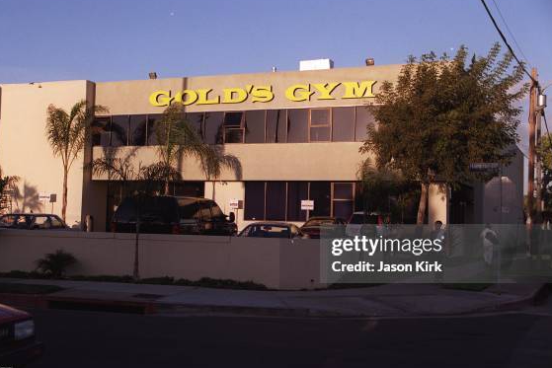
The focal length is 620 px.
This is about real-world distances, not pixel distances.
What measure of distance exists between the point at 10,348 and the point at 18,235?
37.6 feet

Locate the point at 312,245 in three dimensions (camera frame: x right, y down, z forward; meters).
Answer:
(0.86, 1.45, 14.70)

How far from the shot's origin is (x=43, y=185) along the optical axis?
31.2 meters

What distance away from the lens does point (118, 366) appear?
256 inches

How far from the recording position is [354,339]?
9027 millimetres

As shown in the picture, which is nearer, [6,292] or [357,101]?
[6,292]

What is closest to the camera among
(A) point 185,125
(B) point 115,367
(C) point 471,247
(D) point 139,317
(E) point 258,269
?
(B) point 115,367

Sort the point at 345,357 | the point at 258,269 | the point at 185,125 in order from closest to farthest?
the point at 345,357, the point at 258,269, the point at 185,125

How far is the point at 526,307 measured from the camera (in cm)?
1354

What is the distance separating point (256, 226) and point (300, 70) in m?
12.7

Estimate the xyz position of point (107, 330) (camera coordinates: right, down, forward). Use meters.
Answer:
(-2.53, 2.19, 9.24)

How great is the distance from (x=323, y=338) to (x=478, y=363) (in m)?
2.40

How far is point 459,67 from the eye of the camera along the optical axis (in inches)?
751

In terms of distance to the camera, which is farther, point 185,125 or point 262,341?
point 185,125

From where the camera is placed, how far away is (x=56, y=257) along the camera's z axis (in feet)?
50.8

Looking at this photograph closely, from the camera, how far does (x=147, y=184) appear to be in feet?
49.7

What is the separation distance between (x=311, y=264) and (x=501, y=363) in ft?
25.0

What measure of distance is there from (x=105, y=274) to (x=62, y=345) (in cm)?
797

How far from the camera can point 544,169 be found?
81.1 ft

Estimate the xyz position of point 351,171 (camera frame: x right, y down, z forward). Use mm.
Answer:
(3308, -566, 27437)

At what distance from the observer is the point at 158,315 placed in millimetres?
11393

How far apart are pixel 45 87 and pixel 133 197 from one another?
18.5 metres

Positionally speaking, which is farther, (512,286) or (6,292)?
(512,286)
